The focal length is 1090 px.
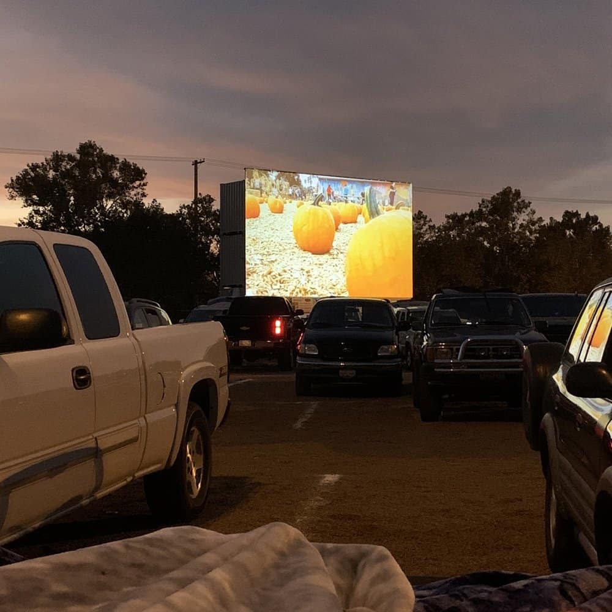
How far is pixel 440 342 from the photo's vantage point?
1533cm

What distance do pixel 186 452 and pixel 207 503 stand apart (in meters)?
1.09

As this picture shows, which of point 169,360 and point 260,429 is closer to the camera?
point 169,360

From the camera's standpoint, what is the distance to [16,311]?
5012 mm

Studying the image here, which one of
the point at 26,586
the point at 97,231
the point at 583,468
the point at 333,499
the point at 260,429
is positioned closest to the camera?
the point at 26,586

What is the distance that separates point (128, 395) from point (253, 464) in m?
4.71

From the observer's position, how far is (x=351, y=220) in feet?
169

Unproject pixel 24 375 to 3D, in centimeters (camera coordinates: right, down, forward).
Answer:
(-137, 34, 530)

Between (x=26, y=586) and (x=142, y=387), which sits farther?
(x=142, y=387)

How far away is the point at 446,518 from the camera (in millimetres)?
8156

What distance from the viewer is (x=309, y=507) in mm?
8523

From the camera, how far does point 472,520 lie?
317 inches

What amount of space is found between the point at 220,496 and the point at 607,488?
5.37 m

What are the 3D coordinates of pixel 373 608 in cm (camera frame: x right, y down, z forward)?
(9, 42, 151)

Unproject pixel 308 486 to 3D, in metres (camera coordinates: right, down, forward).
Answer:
(0.02, 1.60, 9.63)

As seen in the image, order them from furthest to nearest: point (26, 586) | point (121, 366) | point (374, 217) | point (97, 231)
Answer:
point (97, 231)
point (374, 217)
point (121, 366)
point (26, 586)

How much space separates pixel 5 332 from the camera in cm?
502

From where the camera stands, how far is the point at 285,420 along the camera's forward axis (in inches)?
617

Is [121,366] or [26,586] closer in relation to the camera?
[26,586]

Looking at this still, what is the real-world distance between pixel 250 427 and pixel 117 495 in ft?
18.2

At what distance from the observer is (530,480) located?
9.95m

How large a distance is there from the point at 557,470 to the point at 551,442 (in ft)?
1.00

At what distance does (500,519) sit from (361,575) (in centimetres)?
676
